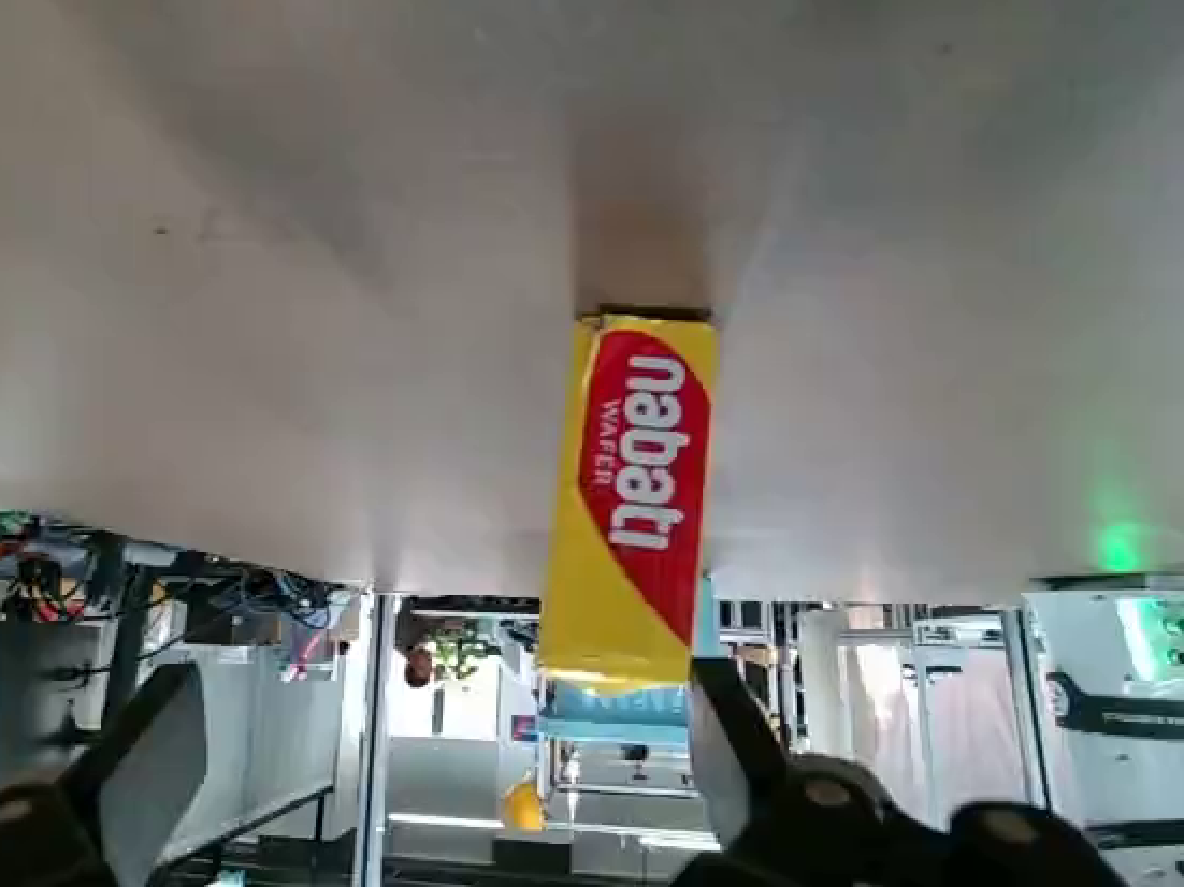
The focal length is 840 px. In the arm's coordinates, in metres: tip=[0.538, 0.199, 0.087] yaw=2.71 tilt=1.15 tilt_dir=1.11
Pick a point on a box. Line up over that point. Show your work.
Box: pixel (632, 490)
Going straight down, the gripper lands at: (479, 246)
Offset right in the picture ≈ 0.037 m
Offset up in the picture ≈ -0.033 m
Picture right, in the arm's axes = (cos(yaw), sin(yaw)) = (cos(2.71), sin(2.71)) = (-0.908, 0.418)
Picture up, in the arm's axes = (-sin(yaw), cos(yaw)) = (-0.418, -0.908)
Move = offset right × picture right + offset up × picture up = 0.037 × (-0.908, 0.418) + (-0.033) × (-0.418, -0.908) = (-0.020, 0.045) m
Goal = tip + move = (0.538, 0.199) + (-0.020, 0.045) = (0.518, 0.244) m
Length of the move = √((-0.020)² + 0.045²) = 0.049 m
Lined up to begin with (within 0.02 m)? 0.049 ≥ 0.02, so no
